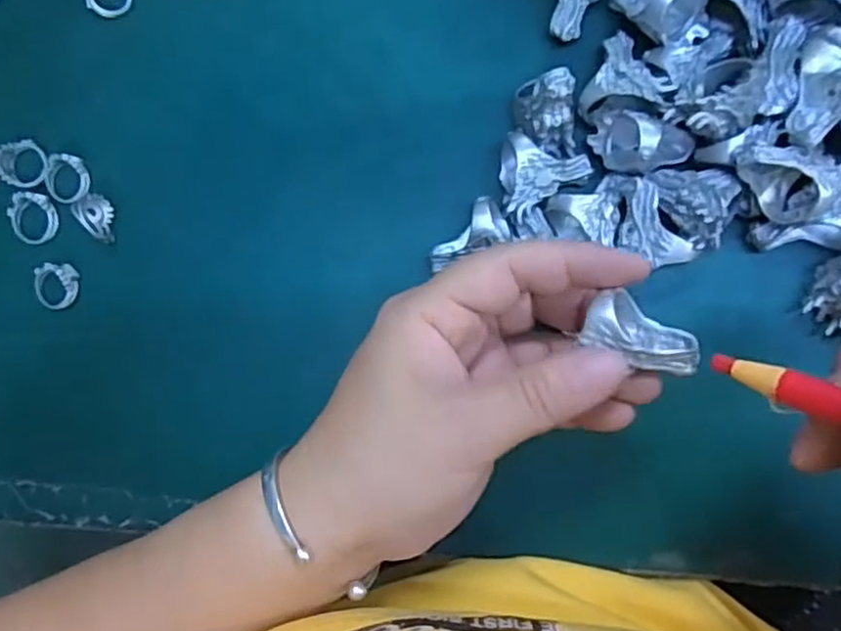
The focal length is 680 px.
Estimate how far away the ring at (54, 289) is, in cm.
32.0
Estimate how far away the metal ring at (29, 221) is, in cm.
31.8
